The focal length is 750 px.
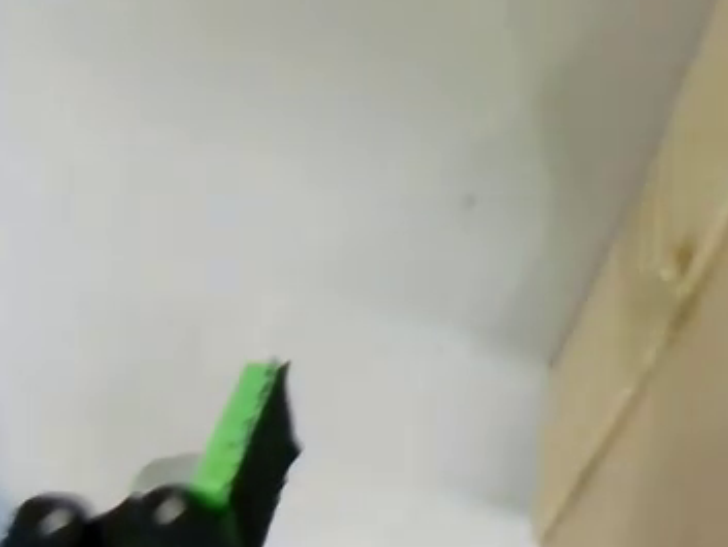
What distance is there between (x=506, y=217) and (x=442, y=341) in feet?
0.25

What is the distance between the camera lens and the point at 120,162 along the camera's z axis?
34.1 centimetres

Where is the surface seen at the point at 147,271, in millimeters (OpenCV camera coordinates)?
(-112, 0, 378)

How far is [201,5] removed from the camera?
0.28 meters

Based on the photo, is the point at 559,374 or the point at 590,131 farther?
the point at 559,374

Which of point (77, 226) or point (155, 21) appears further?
point (77, 226)

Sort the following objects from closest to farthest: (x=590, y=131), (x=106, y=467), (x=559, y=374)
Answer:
1. (x=590, y=131)
2. (x=559, y=374)
3. (x=106, y=467)

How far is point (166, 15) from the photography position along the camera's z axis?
29.0 centimetres

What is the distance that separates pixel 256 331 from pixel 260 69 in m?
0.14

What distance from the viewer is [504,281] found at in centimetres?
32.4

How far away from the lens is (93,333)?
0.42m

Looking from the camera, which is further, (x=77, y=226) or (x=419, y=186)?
(x=77, y=226)

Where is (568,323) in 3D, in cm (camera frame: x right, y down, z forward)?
(9.1, 2.3, 32.8)

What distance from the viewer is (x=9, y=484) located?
22.83 inches

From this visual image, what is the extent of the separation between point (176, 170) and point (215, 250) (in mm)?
44

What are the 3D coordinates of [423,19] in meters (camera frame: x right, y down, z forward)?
(0.021, -0.093, 0.264)

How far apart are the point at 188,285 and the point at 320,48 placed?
0.497 feet

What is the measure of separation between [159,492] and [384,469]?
32.6 cm

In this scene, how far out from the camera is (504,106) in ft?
0.90

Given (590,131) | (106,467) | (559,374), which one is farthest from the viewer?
(106,467)

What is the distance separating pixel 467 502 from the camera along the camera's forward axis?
0.42 meters

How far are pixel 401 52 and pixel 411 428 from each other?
0.679ft

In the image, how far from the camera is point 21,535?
3.78 inches
